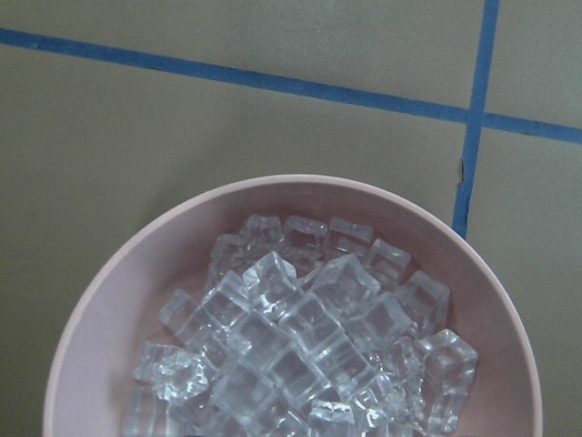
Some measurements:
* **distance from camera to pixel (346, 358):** 21 cm
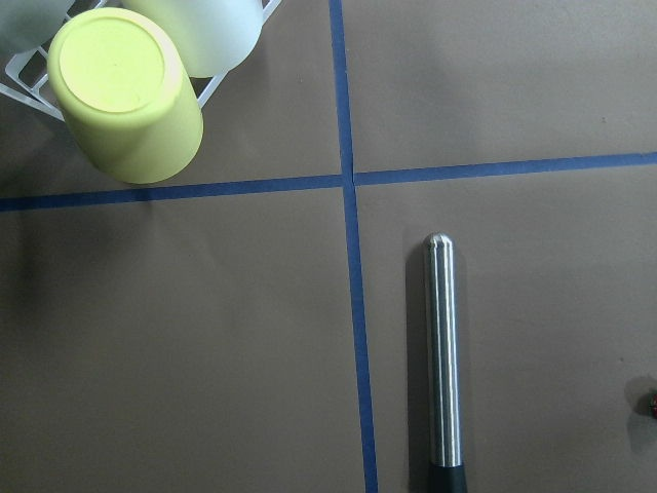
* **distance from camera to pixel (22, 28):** 28 cm
